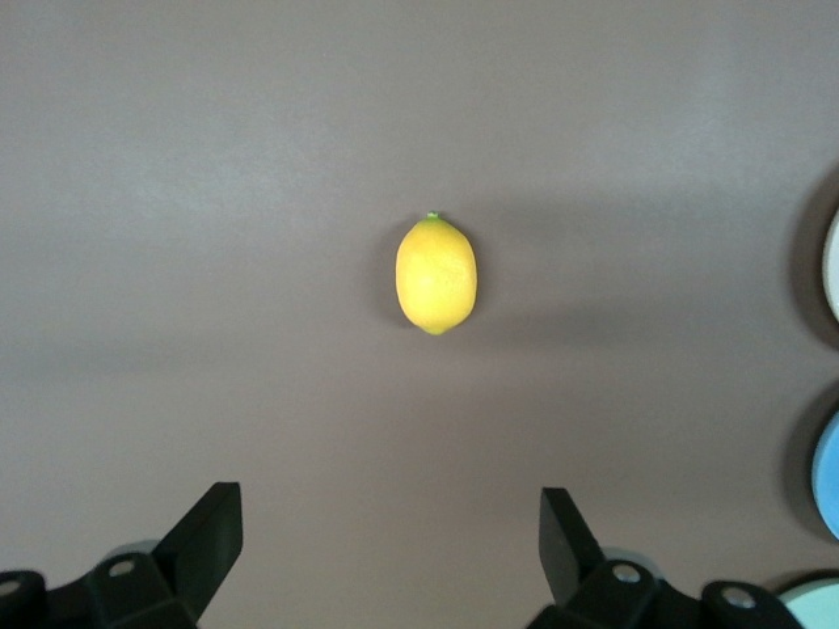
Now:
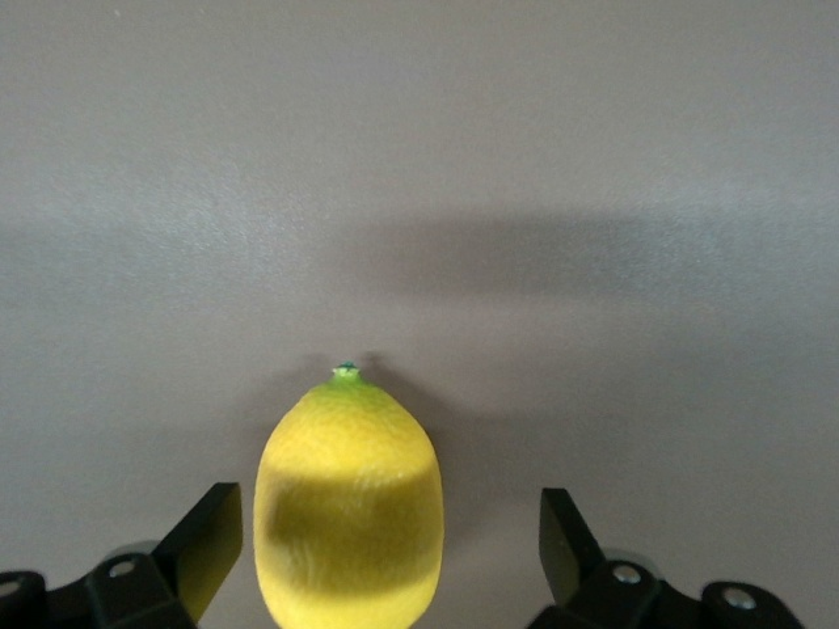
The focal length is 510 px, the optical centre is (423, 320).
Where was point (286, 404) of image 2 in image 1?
[400, 237]
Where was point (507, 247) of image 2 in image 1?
[502, 159]
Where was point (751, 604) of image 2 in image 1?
on the gripper
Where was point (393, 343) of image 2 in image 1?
[450, 207]
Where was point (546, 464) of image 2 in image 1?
[522, 265]
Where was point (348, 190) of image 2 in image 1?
[428, 134]
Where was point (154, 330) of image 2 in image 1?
[339, 203]
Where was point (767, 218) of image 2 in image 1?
[625, 143]
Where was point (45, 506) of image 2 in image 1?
[288, 289]
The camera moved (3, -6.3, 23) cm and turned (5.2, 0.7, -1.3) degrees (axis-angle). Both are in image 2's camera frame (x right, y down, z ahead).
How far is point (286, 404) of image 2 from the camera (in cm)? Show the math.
Match in image 1: (400, 237)
Lens distortion: small
With the camera's turn undone = (400, 237) rotated by (-5.2, -0.7, 1.3) degrees = (395, 283)
Shift in y = 283 - 404 = -121 px
Pixels from centre = 283 - 320 = -37 px
Depth = (focal length × move down - pixels from centre × move ahead) / shift = (510 × (-6.3) - (-37) × 23) / (-121) = (-3213 - (-851)) / (-121) = -2362 / (-121) = 19.5 cm
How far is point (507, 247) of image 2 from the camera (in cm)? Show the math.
Match in image 1: (502, 159)
Lens distortion: small
With the camera's turn undone = (502, 159) rotated by (-5.2, -0.7, 1.3) degrees = (497, 211)
Shift in y = 211 - 247 = -36 px
Pixels from centre = 211 - 320 = -109 px
Depth = (focal length × move down - pixels from centre × move ahead) / shift = (510 × (-6.3) - (-109) × 23) / (-36) = (-3213 - (-2507)) / (-36) = -706 / (-36) = 19.6 cm
